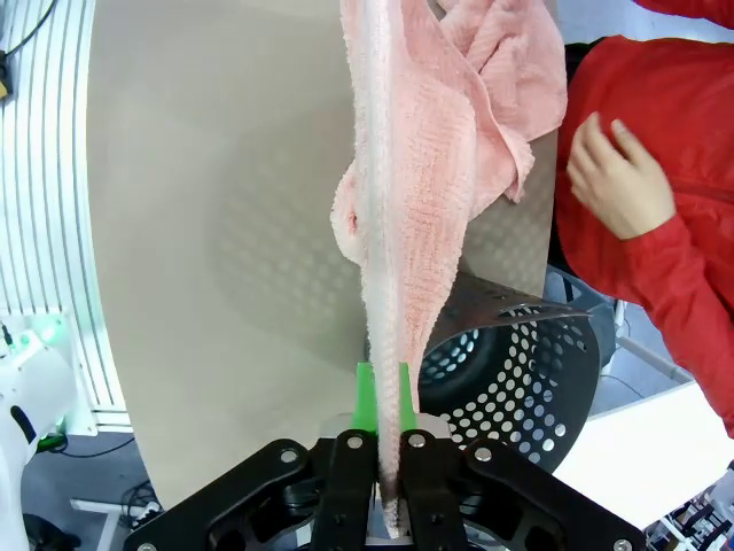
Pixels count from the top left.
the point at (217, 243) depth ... 17.9 inches.
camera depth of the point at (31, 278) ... 20.7 inches.
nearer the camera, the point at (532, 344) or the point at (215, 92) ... The point at (215, 92).
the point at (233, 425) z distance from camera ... 20.7 inches.
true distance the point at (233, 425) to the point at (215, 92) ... 16.7 inches.
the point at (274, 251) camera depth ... 18.6 inches.
